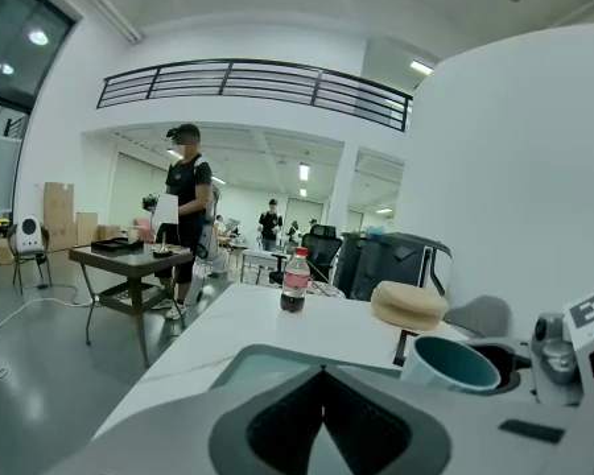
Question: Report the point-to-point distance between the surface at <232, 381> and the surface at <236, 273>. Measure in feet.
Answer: 11.2 feet

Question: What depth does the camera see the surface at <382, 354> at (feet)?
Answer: 1.0 feet

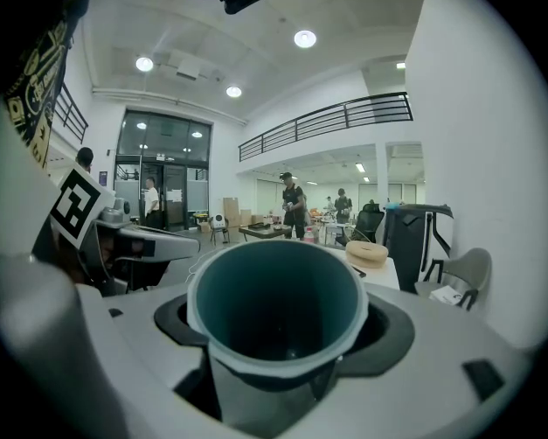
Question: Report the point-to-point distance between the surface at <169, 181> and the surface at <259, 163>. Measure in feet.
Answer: 11.6 feet

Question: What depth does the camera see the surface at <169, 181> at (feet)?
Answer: 13.6 feet

